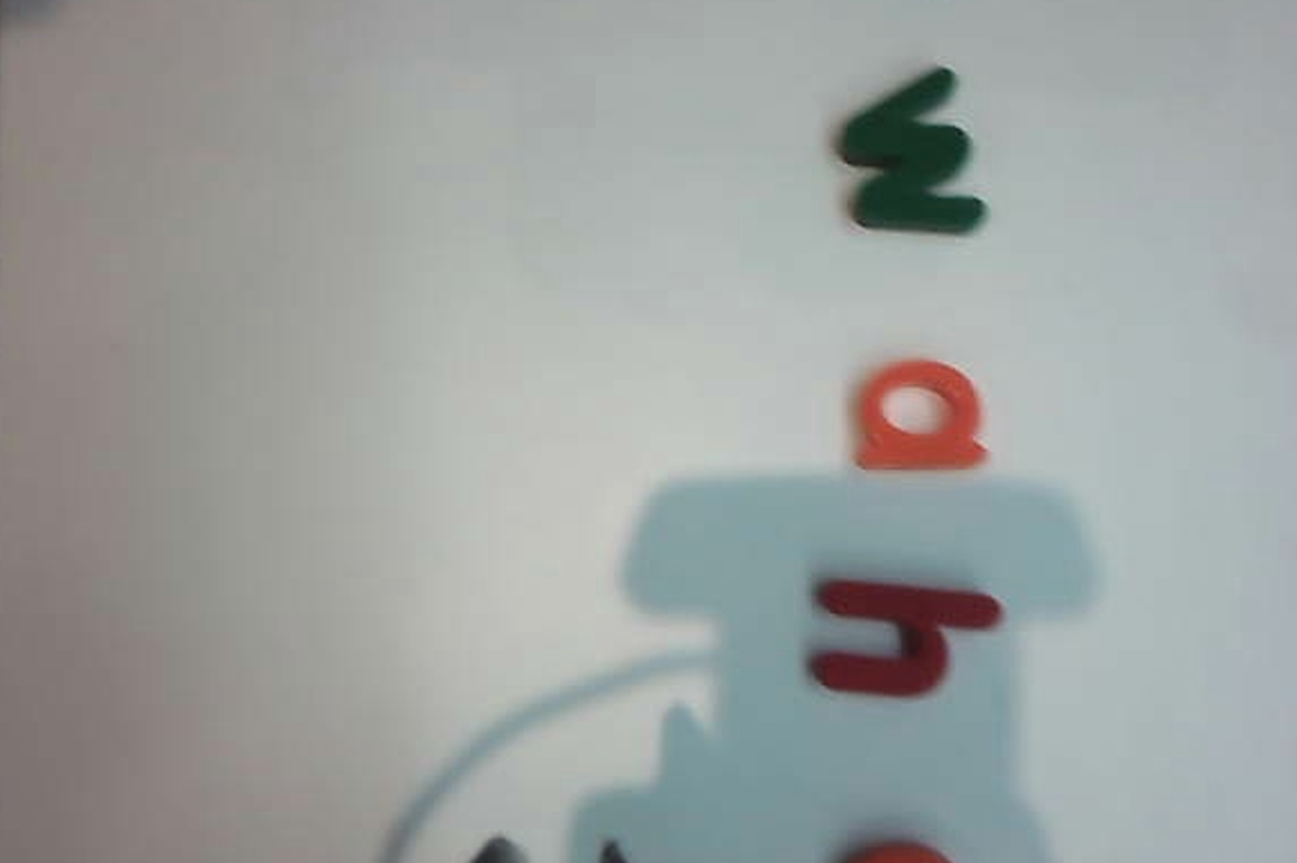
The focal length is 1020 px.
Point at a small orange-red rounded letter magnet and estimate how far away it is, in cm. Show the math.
Pixel: (889, 448)
Opposite edges: (857, 414), (978, 414)
Apparent span = 978 − 857 = 121 px
Physical span ≈ 2.3 cm
Depth = focal length × physical span ÷ apparent span = 1020 × 2.3 ÷ 121 = 19.4 cm
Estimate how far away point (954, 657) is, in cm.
19.2
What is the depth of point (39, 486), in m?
0.213
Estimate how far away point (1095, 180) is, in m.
0.199
